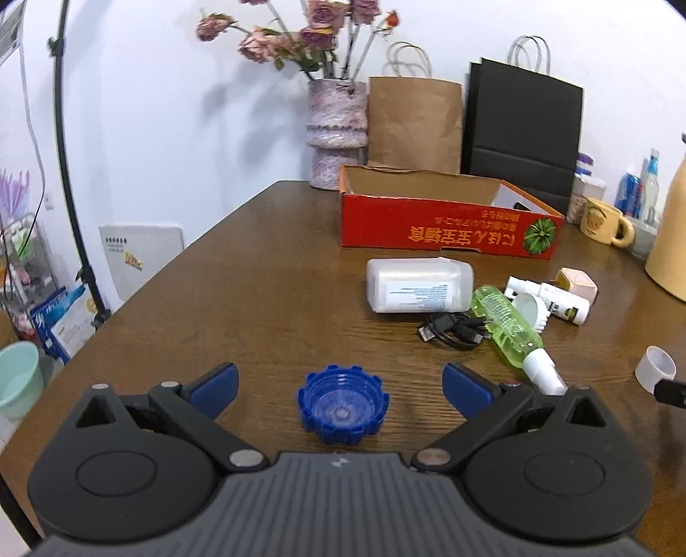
When point (392, 466) and point (516, 321) are compared by distance to the camera, the closer is point (392, 466).
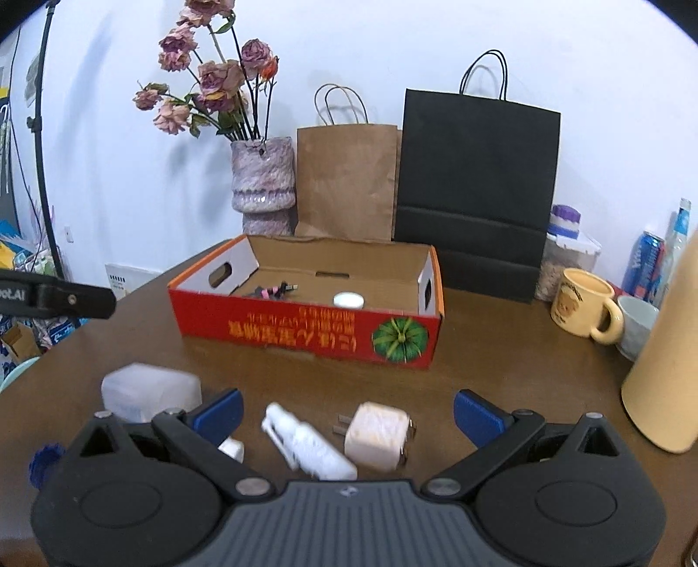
When point (151, 227) and point (333, 197) are compared by distance to the camera, the closer is point (333, 197).
